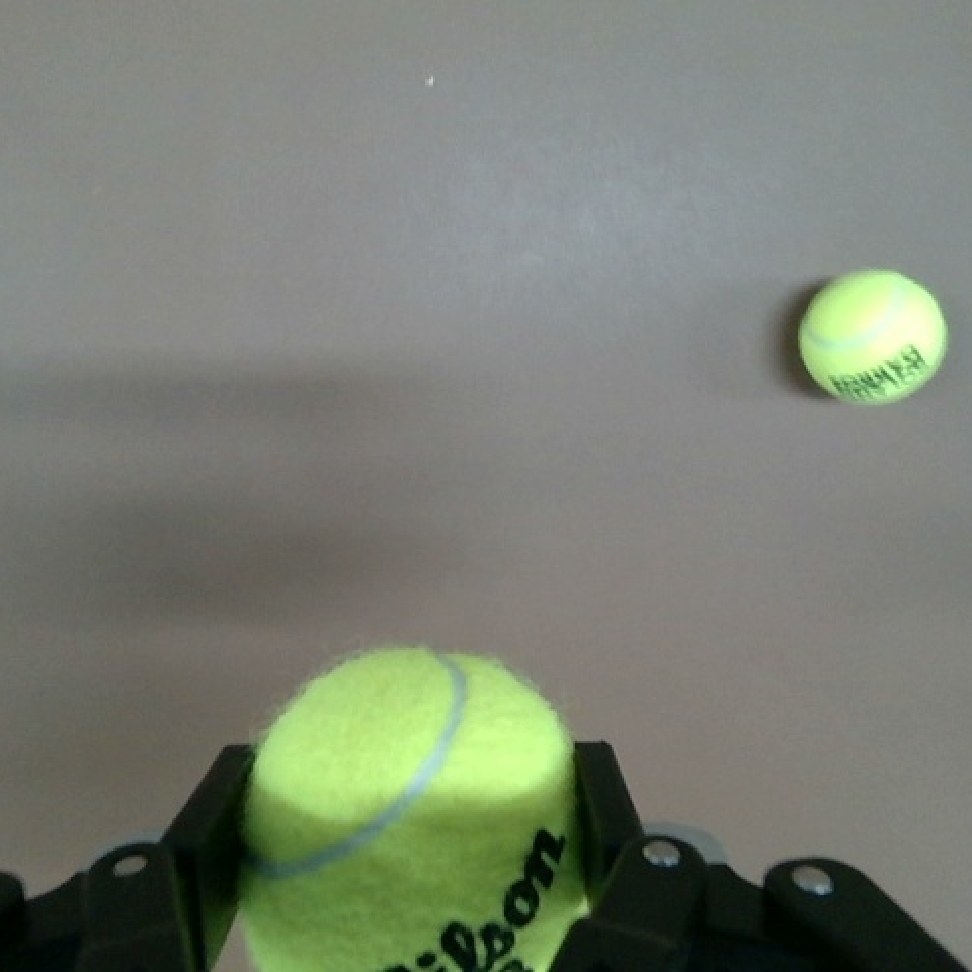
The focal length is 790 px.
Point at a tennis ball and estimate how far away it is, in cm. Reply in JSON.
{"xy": [412, 839], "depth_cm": 12.0}
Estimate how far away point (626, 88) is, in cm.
40.4
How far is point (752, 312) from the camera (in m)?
0.437
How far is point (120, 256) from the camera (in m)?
0.412
